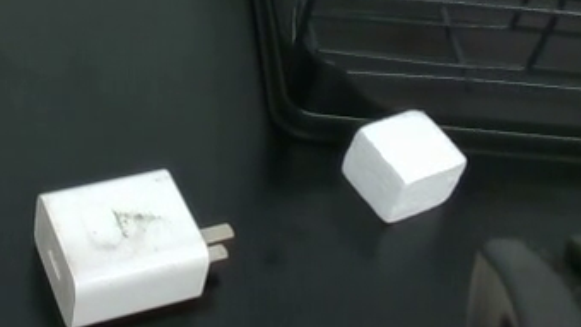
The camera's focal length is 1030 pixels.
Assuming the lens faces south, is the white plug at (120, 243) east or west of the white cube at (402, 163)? East.
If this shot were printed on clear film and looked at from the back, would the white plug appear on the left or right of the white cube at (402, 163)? Right.
